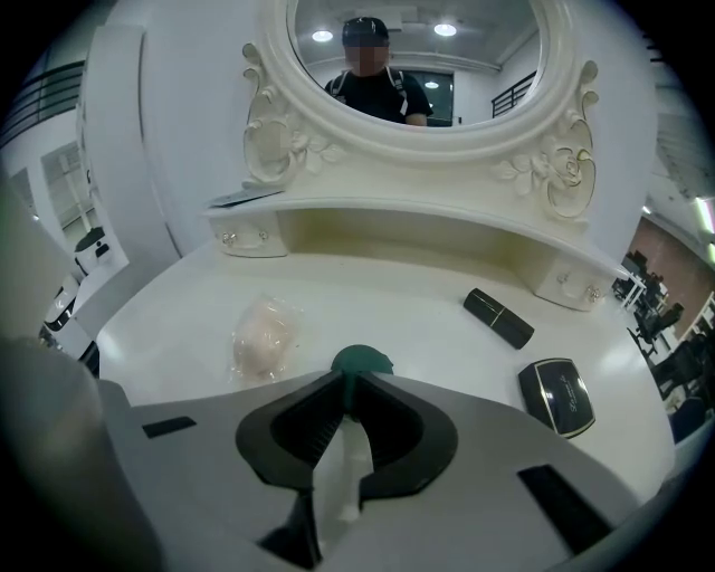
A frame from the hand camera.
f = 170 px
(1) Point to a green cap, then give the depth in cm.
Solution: (361,361), 11.4 cm
